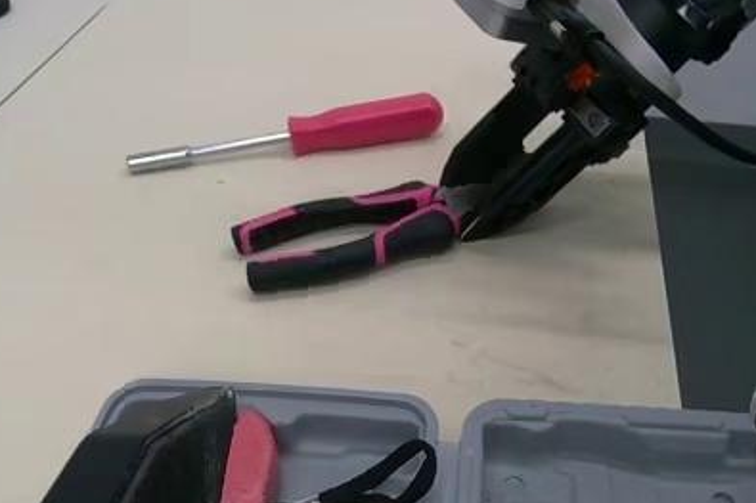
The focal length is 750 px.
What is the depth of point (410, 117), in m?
0.419
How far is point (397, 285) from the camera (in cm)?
34.1
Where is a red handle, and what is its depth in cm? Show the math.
Location: (416, 115)
Opposite edges: (291, 137), (442, 112)
Span in the image = sqrt((442 - 291)^2 + (137 - 112)^2) = 153 px
Physical span: about 8.6 cm
Depth = focal length * physical span / span in the image = 750 * 8.6 / 153 = 42.2 cm
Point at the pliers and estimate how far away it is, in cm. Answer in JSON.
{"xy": [420, 222], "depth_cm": 34.7}
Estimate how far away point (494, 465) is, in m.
0.259
